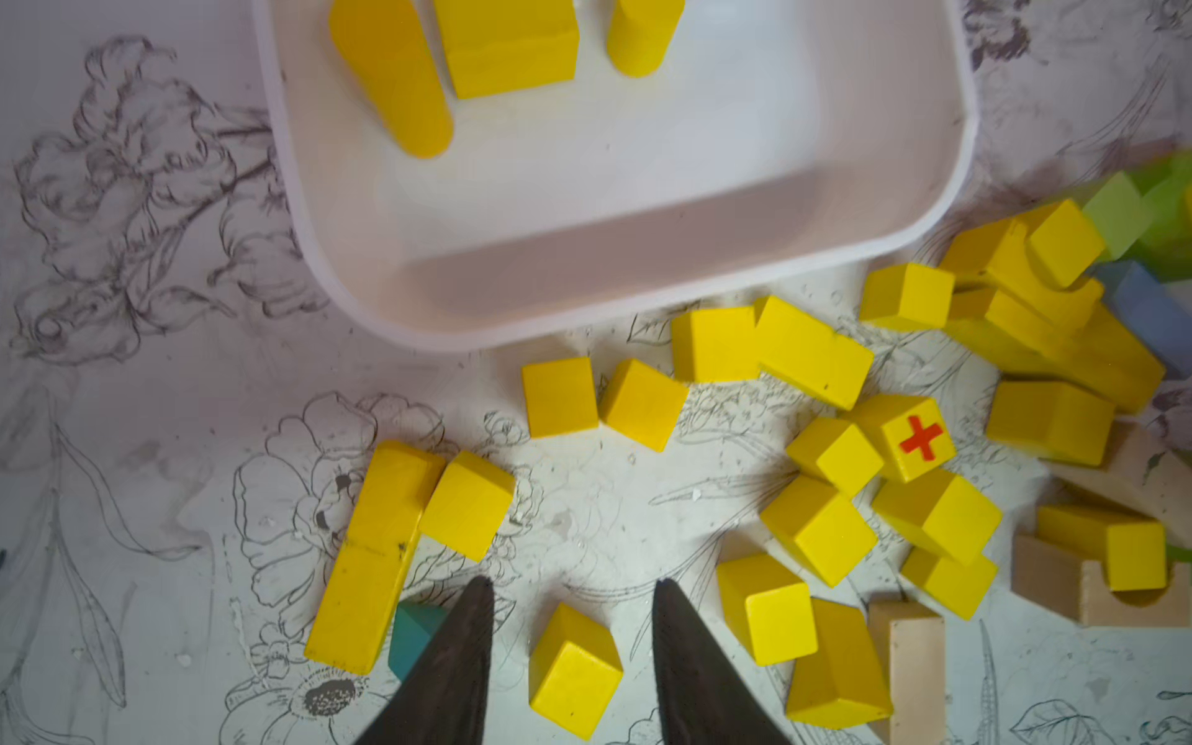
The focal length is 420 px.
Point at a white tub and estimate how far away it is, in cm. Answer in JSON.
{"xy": [610, 195], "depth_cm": 20.7}
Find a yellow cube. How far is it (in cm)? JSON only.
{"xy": [763, 591], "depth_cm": 18.1}
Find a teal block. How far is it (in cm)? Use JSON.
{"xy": [416, 619], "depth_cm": 18.8}
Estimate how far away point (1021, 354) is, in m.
0.20
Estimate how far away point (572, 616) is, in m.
0.20
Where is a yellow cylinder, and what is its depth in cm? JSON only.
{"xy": [379, 37], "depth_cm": 14.1}
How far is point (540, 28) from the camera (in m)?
0.18
